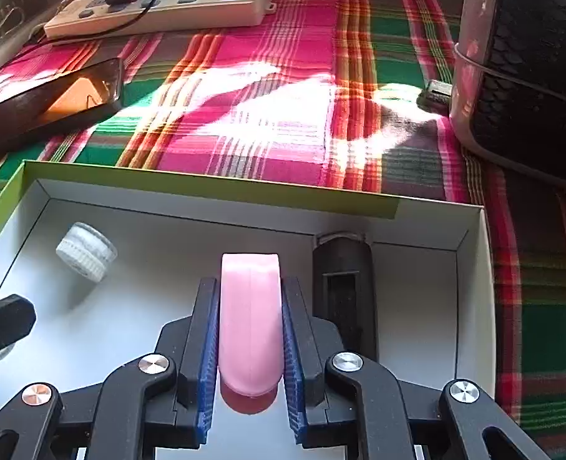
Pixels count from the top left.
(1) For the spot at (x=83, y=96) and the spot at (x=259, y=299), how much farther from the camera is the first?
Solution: 145 mm.
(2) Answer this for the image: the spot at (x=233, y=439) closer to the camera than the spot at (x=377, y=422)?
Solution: No.
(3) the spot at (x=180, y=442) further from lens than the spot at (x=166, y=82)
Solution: No.
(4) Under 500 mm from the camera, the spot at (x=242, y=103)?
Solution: Yes.
